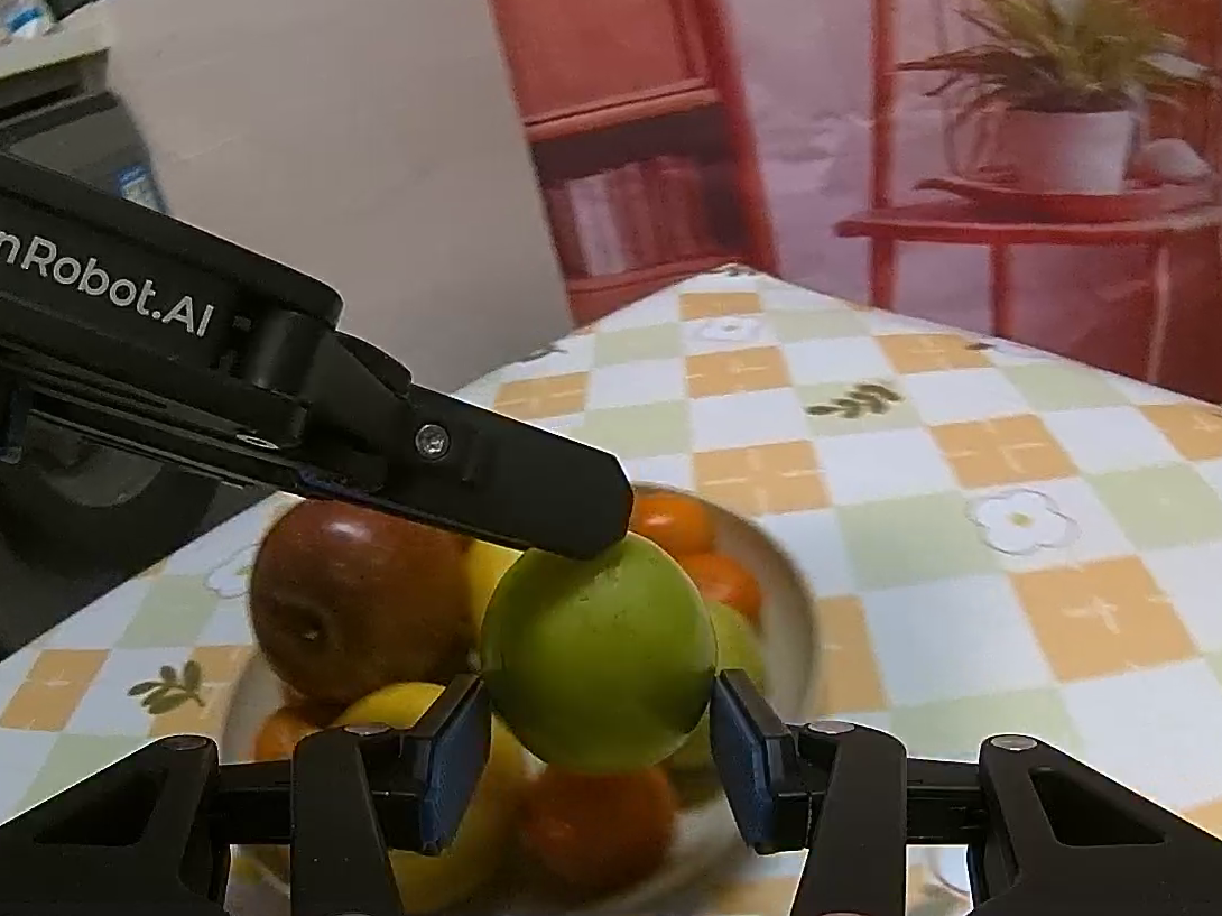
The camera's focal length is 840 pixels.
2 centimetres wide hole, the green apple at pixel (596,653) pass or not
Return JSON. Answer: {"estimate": false}
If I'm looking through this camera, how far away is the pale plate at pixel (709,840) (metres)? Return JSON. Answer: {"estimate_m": 0.190}
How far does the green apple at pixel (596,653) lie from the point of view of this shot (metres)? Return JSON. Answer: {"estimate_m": 0.127}
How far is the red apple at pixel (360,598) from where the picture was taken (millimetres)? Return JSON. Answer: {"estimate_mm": 214}
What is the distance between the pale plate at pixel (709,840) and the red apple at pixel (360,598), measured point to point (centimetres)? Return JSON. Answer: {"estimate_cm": 10.9}
